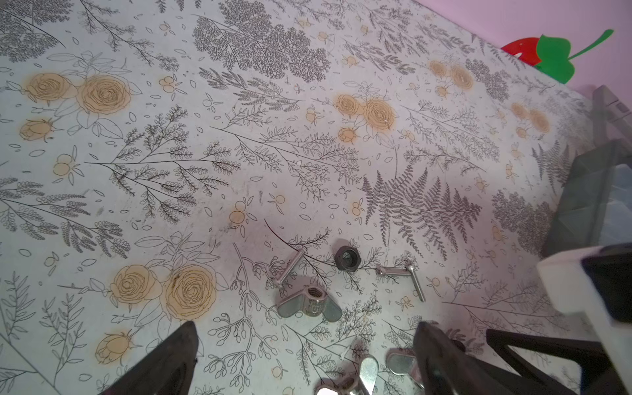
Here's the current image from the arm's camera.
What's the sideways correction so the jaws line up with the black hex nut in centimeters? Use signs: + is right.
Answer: +3.6
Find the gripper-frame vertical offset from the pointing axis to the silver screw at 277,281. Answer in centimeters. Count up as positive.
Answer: -4.9
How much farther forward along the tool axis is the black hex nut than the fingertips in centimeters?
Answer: 10.2
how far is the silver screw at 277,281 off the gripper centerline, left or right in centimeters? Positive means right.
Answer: -2.6
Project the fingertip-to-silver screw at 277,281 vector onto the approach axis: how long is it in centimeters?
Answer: 7.6
